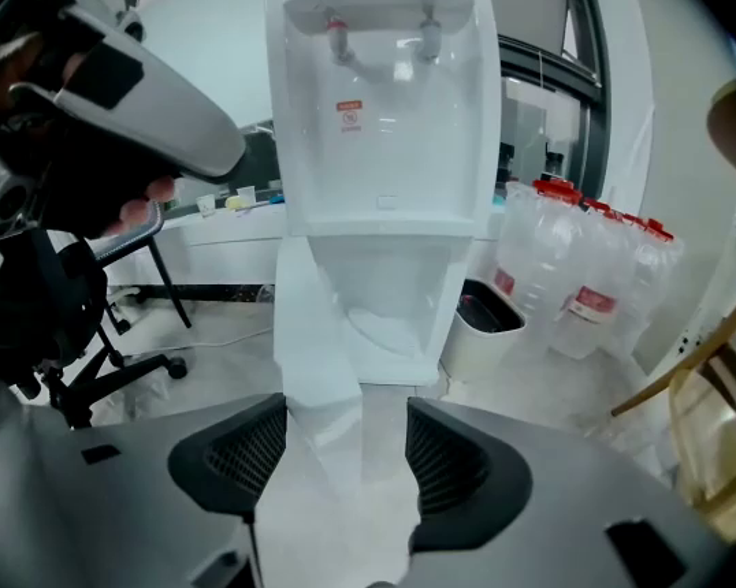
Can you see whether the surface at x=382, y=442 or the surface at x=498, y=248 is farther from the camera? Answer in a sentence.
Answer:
The surface at x=498, y=248 is more distant.
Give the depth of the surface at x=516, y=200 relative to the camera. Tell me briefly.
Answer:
0.477 m, roughly.
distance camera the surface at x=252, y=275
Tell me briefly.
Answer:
Depth: 0.762 m.
